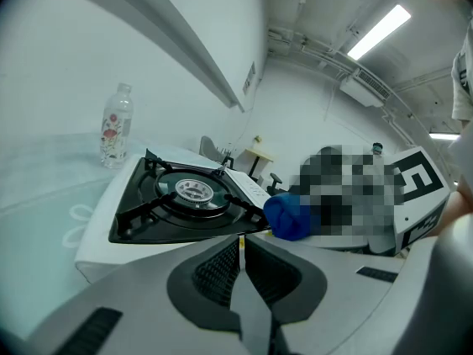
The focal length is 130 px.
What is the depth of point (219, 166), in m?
0.643
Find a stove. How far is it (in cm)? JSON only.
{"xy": [181, 198], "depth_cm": 17.8}
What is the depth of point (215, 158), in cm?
146.4
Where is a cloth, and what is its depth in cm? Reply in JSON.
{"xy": [291, 215], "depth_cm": 12.6}
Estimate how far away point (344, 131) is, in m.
2.456
